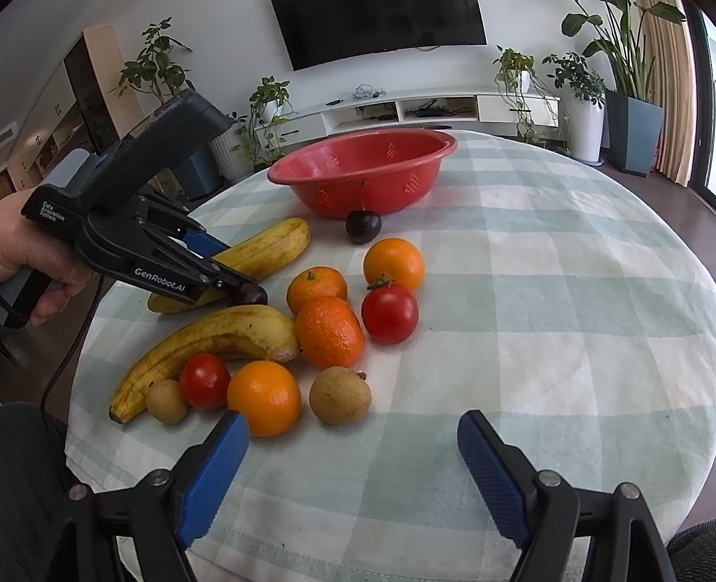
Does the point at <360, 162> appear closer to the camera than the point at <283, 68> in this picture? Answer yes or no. yes
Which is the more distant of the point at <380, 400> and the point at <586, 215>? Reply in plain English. The point at <586, 215>, by depth.
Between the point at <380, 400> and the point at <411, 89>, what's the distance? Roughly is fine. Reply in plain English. It's about 2330 mm.
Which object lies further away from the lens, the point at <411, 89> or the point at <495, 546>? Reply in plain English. The point at <411, 89> is the more distant one.
